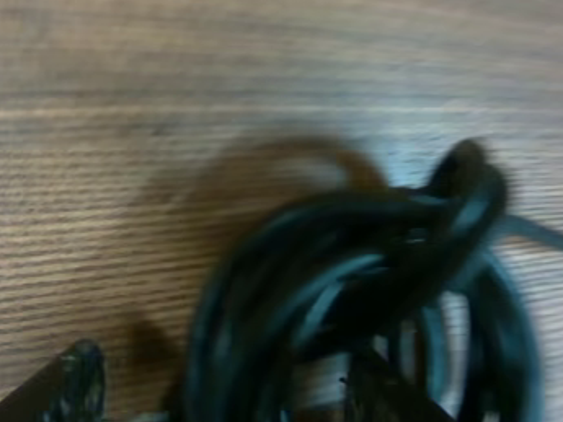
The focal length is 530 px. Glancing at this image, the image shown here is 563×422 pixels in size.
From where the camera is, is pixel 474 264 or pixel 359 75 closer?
pixel 474 264

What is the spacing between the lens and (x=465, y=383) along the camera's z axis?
0.143 metres

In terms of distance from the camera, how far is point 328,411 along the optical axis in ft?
0.476

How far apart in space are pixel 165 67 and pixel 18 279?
5.6 cm

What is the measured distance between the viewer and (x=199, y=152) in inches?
4.85

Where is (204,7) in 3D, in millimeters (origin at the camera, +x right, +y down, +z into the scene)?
(-18, -48, 121)

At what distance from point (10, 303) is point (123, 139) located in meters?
0.042

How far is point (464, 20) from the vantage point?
163 millimetres

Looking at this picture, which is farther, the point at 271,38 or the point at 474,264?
the point at 271,38

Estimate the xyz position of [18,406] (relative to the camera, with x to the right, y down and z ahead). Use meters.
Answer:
(-0.034, 0.025, 0.066)

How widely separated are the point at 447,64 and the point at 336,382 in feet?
0.320

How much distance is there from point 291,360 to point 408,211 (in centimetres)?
3.9

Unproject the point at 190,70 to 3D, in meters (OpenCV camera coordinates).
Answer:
(-0.021, -0.033, 0.121)

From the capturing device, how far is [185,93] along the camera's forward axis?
0.395ft

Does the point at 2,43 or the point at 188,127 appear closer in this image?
the point at 2,43

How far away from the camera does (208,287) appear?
10.9 centimetres

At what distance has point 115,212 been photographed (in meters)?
0.114

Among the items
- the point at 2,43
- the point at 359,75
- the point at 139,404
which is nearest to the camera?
the point at 2,43

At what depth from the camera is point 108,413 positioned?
0.383ft

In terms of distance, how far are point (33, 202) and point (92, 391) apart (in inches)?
1.63

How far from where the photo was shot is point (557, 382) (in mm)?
197

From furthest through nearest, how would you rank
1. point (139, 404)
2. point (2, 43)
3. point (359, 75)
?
point (359, 75) > point (139, 404) > point (2, 43)
